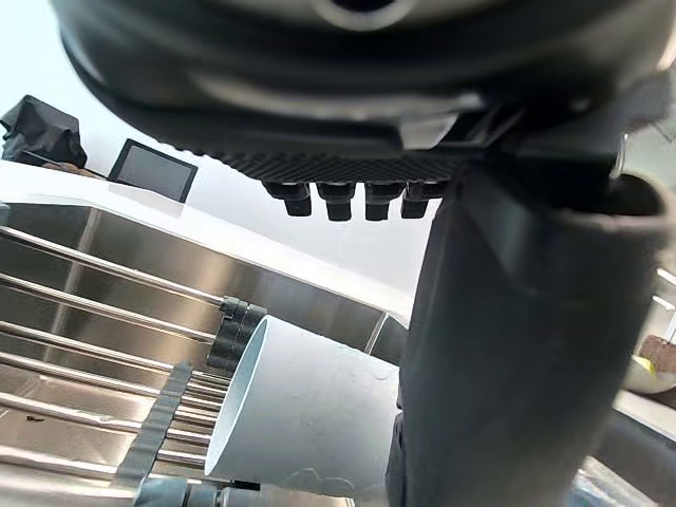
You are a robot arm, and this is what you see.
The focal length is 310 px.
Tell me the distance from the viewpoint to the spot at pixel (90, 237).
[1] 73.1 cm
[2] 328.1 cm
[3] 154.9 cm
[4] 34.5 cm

4

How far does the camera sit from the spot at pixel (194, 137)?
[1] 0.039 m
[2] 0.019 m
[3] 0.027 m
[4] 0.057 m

4

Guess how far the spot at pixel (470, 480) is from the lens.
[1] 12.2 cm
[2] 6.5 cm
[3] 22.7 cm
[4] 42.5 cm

2

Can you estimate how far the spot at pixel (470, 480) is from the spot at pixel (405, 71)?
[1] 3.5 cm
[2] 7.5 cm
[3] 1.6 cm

2

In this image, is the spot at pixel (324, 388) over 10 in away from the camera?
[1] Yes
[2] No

2

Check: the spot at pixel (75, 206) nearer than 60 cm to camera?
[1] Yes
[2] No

1

